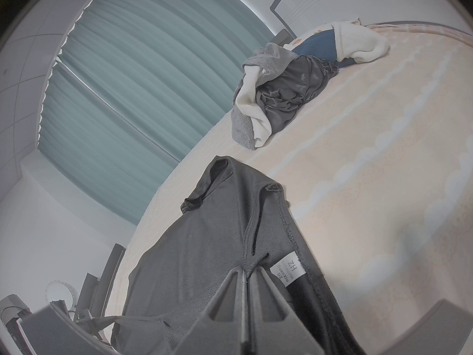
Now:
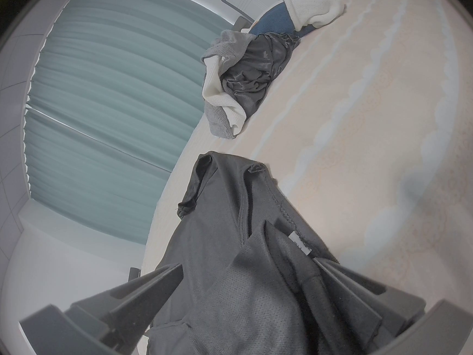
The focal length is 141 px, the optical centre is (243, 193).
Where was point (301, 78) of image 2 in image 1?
[332, 112]
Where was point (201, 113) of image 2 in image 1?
[223, 112]
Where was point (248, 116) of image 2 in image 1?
[273, 133]
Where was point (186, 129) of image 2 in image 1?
[205, 124]
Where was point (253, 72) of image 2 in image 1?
[288, 92]
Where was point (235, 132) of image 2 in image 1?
[256, 145]
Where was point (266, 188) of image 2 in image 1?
[277, 208]
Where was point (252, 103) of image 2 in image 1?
[280, 121]
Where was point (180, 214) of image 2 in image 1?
[184, 208]
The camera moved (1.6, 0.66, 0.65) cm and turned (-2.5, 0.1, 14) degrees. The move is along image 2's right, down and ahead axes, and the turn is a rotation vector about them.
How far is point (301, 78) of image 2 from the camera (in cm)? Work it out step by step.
In image 1: (332, 112)
Lens distortion: too large to triangulate
Depth ≈ 15.6 cm
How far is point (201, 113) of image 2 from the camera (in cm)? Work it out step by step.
In image 1: (223, 112)
Lens distortion: too large to triangulate
Depth ≈ 130.2 cm
